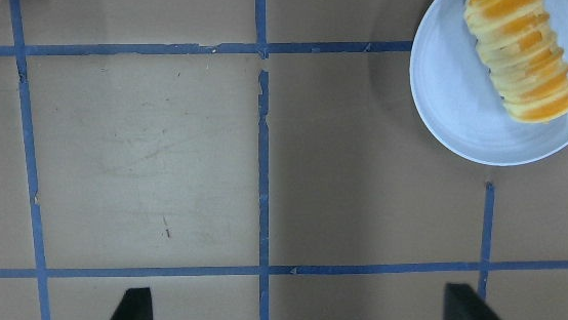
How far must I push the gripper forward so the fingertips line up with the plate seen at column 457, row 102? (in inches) 13.0 inches
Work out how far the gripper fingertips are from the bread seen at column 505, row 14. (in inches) 14.7 inches
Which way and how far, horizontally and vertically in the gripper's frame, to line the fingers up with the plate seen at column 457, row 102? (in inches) 7.4 inches right, 1.8 inches up
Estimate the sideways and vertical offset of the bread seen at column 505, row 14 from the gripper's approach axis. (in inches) 8.2 inches right, 5.0 inches up
